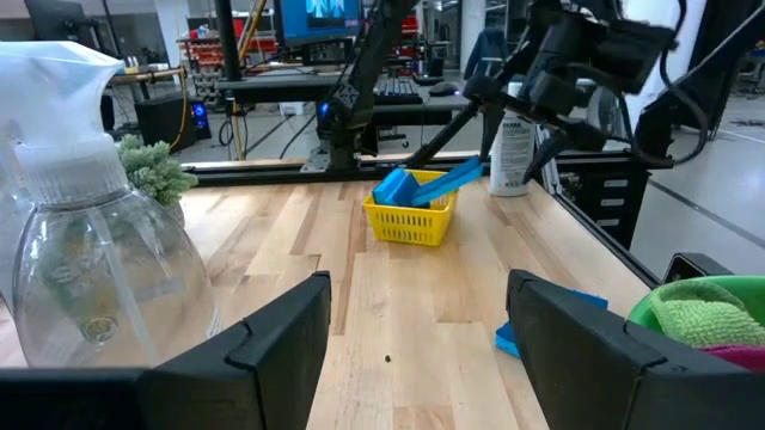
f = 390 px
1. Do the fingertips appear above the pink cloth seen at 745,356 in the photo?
Yes
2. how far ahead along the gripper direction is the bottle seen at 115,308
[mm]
About 45 mm
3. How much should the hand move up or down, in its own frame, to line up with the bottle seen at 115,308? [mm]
Down by 37 mm
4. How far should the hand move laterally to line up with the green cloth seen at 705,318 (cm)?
Right by 11.3 cm
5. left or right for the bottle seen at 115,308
Left
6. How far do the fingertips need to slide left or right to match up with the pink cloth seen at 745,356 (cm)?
Right by 11.8 cm
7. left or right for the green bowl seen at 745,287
Right
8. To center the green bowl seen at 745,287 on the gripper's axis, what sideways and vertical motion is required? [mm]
Right by 170 mm and down by 43 mm
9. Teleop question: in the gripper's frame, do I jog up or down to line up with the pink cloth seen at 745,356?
Down
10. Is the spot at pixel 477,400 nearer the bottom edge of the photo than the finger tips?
Yes
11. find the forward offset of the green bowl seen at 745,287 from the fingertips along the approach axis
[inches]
About 2.9 in
